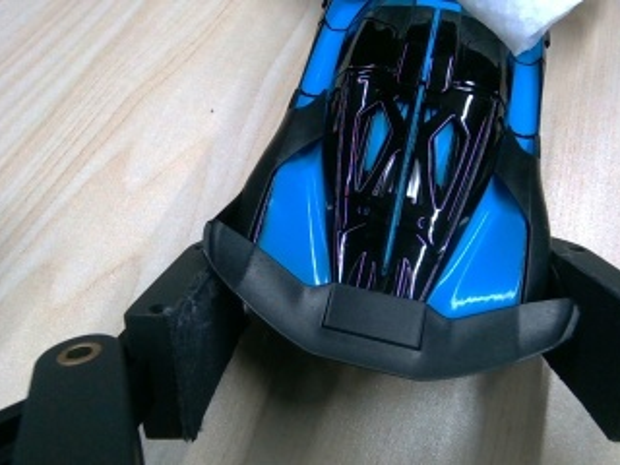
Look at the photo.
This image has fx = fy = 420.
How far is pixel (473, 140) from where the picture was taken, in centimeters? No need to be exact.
8
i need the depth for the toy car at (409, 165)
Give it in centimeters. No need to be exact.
8
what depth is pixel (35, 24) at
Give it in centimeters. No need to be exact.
16
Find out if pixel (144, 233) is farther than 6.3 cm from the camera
yes
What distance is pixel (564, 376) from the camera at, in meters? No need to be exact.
0.07
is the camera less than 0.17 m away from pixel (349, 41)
yes
